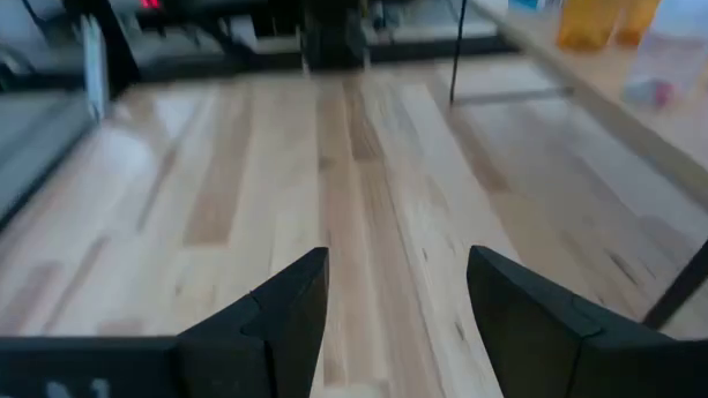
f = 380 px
Question: How much distance separates the camera from the surface at (564, 248)? [metres]
Answer: 0.333 meters

Question: How much distance separates the camera from the surface at (382, 164)? [metres]
Answer: 0.439 meters

Question: How much distance separates the camera from the surface at (172, 169)? [metres]
Answer: 0.451 meters

Question: How much distance separates the camera from the surface at (1, 133)? [metres]
Answer: 0.521 meters

Question: How much distance separates the camera from the surface at (356, 173)? [metres]
Answer: 0.428 meters

Question: How much distance separates the camera from the surface at (469, 316)? [metres]
Answer: 0.288 meters

Question: Judging from the image, how far is the surface at (469, 316) from the surface at (382, 164)? [metres]
Answer: 0.209 meters

Question: Estimate depth: the surface at (267, 132). [metres]
Answer: 0.502 meters

